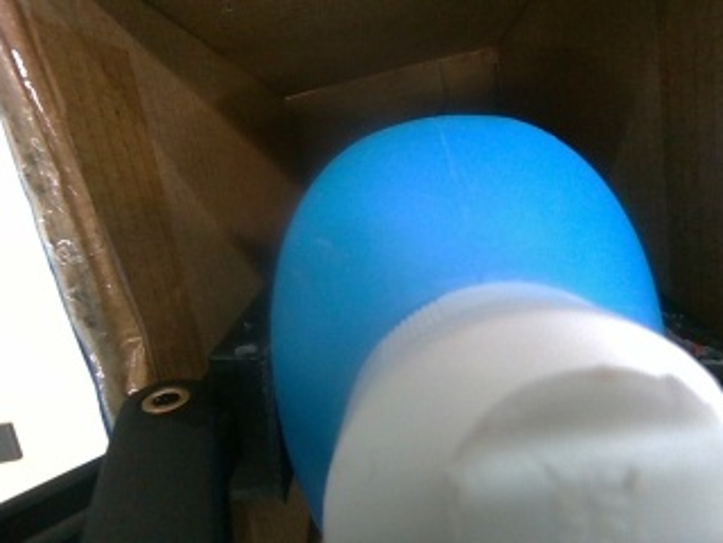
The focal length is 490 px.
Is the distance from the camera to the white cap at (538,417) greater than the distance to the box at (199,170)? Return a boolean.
false
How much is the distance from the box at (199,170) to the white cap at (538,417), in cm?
They're about 9.0cm apart.
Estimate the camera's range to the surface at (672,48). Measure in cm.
That's 8.3cm.
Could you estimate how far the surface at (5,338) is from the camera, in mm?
Somewhere near 263mm.
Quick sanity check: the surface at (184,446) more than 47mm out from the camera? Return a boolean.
true
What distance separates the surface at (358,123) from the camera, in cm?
About 21.2cm.
